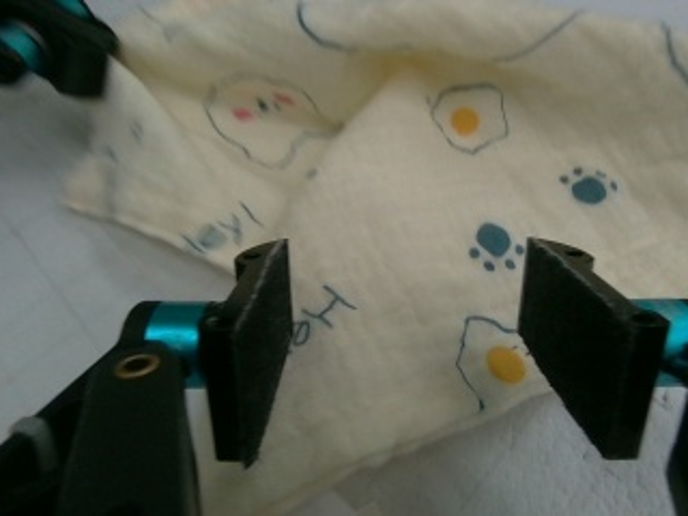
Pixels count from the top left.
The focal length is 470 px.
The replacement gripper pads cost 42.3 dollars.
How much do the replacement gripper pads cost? The replacement gripper pads cost 42.3 dollars.
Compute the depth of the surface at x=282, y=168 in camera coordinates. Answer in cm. 18.0 centimeters.
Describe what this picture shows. A cream cloth printed with fried eggs, blue paw prints and lettering lies crumpled on a pale surface, with the open black jaws of a gripper in front of it and another black and teal device at the top left.
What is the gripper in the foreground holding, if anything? Nothing, its jaws are open.
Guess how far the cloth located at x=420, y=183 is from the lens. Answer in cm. 15.9 centimeters.
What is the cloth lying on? The cloth is lying on a whitish-grey surface.
